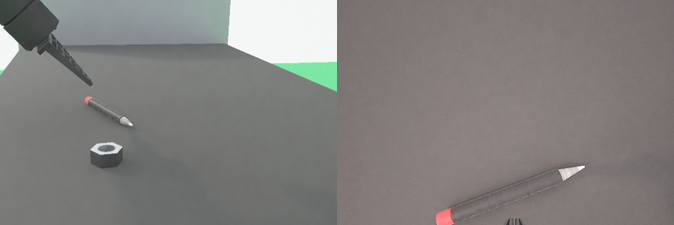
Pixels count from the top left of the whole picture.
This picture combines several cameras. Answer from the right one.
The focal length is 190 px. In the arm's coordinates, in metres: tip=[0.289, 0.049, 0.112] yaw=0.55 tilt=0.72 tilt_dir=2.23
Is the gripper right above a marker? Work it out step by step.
Marker: at (504, 196)
Spot straight below the gripper: (520, 221)
Offset right in the picture: about -0.013 m
Offset up in the picture: about 0.021 m
Picture right, in the arm's axes = (cos(yaw), sin(yaw)) = (cos(0.55), sin(0.55)) = (0.853, 0.523)
Picture up, in the arm's axes = (-sin(yaw), cos(yaw)) = (-0.523, 0.853)
Move = offset right * picture right + offset up * picture up = -0.013 * (0.853, 0.523) + 0.021 * (-0.523, 0.853) = (-0.022, 0.011) m
New position = tip + move = (0.289, 0.049) + (-0.022, 0.011) = (0.267, 0.060) m
Distance to move = sqrt((-0.022)^2 + 0.011^2) = 0.025 m
Lined up (within 0.02 m)? 0.025 >= 0.02, so no
